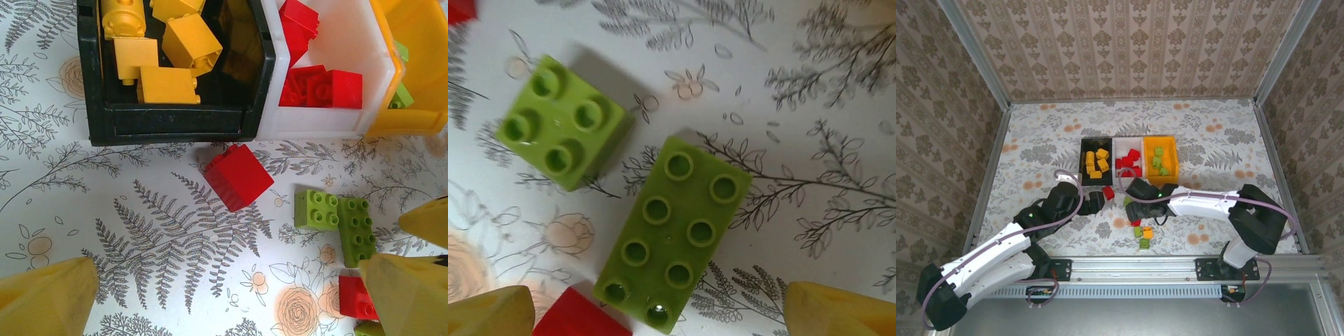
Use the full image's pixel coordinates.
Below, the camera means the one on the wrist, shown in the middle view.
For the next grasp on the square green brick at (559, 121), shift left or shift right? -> left
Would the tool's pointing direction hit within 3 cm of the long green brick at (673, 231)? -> yep
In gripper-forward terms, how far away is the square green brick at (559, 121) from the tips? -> 1.1 in
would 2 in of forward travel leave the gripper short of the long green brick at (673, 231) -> nope
